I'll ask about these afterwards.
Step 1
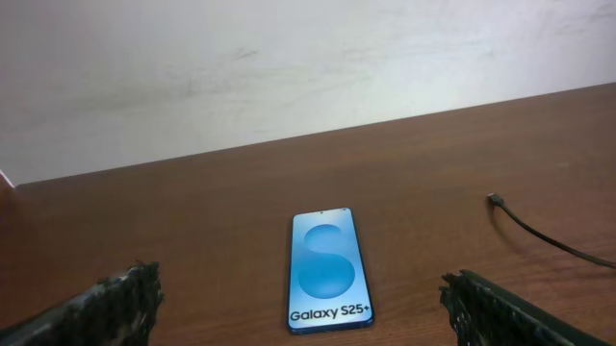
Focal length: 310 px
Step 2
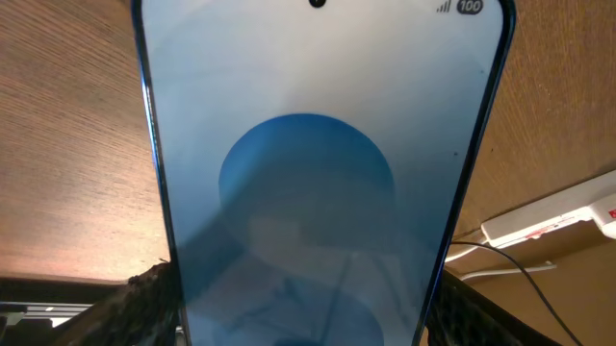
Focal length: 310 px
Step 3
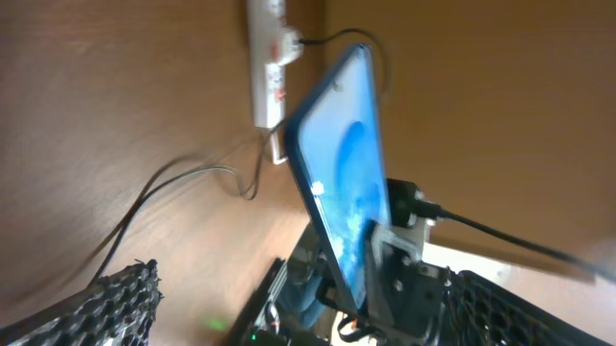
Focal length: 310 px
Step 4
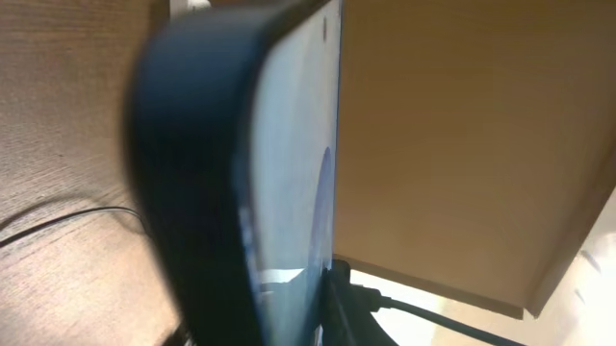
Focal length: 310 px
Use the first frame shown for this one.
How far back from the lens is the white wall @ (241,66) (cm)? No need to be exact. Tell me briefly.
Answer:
About 56 centimetres from the camera.
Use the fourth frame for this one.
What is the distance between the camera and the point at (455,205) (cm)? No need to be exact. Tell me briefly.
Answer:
About 75 centimetres from the camera.
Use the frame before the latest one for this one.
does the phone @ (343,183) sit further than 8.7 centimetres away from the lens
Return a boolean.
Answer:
True
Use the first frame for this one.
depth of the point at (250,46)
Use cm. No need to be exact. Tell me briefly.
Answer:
Close to 54 centimetres.
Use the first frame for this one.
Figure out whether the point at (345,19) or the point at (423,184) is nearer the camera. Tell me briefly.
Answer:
The point at (423,184) is closest.
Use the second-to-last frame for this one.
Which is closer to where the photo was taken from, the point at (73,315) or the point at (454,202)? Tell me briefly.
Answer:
It's the point at (73,315).
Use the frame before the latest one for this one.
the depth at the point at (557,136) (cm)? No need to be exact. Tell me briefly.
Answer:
I'd estimate 69 centimetres.
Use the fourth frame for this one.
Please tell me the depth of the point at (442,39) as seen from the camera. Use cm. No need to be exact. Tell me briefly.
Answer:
Roughly 63 centimetres.
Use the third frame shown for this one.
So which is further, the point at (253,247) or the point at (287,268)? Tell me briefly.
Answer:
The point at (287,268) is the more distant one.
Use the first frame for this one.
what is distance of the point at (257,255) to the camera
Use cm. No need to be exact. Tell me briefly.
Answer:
I'd estimate 35 centimetres.
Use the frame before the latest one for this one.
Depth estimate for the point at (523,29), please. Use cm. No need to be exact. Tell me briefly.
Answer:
The camera is 64 centimetres from the point at (523,29).
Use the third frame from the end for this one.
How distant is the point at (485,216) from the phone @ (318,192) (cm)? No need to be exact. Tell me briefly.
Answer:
Straight line: 36 centimetres.
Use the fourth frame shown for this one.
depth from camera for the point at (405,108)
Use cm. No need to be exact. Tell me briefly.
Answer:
70 centimetres or so.
